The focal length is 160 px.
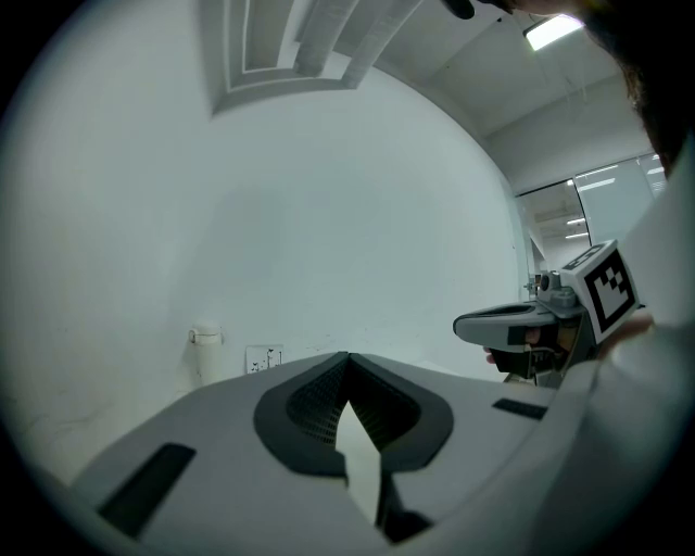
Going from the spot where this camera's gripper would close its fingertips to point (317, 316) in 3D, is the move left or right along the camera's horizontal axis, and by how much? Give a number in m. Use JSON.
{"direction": "left", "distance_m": 0.087}

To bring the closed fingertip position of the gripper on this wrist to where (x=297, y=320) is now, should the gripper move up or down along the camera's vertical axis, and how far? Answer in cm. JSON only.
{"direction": "down", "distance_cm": 5.9}

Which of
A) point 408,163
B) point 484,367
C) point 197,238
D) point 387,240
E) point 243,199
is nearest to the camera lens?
point 197,238

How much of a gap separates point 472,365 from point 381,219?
92.7 centimetres

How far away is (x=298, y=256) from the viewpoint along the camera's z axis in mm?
413

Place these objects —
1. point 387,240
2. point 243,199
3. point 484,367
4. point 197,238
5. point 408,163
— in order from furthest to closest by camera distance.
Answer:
point 484,367
point 408,163
point 387,240
point 243,199
point 197,238

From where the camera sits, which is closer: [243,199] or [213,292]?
[213,292]

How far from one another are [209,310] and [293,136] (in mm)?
565

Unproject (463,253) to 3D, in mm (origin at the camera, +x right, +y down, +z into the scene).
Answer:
(579, -118, 716)

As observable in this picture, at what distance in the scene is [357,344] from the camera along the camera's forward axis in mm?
461

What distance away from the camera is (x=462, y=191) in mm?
785

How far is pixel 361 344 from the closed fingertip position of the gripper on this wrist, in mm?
386

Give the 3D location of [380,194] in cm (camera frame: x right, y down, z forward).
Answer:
(11.6, -28.7, 53.1)

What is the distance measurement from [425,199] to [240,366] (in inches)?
34.23

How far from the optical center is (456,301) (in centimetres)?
66.5

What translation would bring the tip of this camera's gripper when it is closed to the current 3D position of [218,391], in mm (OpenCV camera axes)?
(-60, -7, -62)

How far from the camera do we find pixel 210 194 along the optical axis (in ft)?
1.066

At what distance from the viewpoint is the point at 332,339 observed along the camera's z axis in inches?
17.10

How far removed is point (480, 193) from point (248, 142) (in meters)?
1.390

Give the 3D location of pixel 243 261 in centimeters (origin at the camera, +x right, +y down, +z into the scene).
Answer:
(-25.2, -3.9, 36.0)

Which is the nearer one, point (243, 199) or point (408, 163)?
point (243, 199)

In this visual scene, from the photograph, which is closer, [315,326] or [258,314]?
[258,314]

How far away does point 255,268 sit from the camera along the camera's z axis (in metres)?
0.370

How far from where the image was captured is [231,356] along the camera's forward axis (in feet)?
1.079

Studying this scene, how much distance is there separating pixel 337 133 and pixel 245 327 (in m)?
0.690

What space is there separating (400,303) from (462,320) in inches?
14.86

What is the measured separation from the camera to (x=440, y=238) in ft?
2.115
